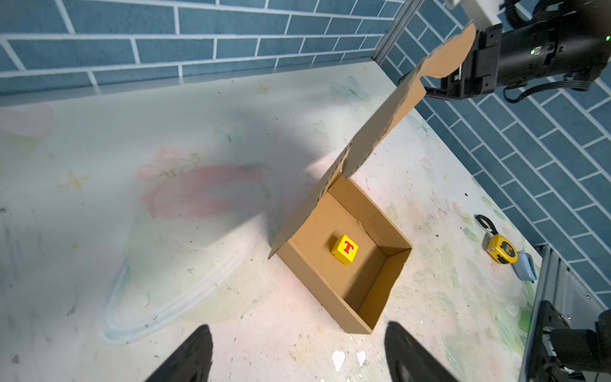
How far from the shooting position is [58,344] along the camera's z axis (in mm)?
193

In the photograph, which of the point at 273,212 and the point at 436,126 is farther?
the point at 436,126

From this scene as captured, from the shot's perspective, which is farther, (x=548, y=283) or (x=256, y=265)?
(x=548, y=283)

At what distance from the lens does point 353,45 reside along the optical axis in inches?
24.60

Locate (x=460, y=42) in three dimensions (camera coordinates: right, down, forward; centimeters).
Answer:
(12.6, -12.0, 16.6)

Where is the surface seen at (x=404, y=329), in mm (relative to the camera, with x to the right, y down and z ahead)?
(42, 44, 84)

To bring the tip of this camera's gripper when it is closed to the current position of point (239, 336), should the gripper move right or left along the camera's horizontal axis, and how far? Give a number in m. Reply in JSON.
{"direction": "left", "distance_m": 0.065}

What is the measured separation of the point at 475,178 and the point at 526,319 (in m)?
0.386

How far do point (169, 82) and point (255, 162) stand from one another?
200mm

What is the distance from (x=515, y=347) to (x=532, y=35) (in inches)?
18.86

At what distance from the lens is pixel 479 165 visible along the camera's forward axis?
25.82 inches

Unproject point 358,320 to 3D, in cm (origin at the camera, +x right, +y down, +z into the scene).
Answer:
(7.4, 12.6, 25.9)

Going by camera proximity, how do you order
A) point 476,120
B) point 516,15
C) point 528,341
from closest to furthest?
point 516,15
point 528,341
point 476,120

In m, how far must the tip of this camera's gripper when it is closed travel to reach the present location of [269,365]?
0.193

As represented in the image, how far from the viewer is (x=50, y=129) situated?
263mm

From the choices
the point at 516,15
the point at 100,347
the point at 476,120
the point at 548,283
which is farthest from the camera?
the point at 476,120

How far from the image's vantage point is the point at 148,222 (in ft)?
0.854

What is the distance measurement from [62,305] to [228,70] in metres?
0.431

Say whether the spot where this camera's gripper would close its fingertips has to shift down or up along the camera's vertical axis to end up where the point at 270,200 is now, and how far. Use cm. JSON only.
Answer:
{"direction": "up", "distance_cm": 6.1}

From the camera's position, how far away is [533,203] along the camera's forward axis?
60.0 cm

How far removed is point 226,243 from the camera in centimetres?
28.3

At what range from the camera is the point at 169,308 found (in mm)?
233

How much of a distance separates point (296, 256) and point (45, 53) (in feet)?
1.288

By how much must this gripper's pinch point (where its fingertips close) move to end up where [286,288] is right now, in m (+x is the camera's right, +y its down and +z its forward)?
(-0.014, 0.049, 0.194)

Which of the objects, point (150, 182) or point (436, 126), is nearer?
point (150, 182)

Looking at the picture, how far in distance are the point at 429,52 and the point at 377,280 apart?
26.43 inches

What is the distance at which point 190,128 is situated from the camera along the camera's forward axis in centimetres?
33.5
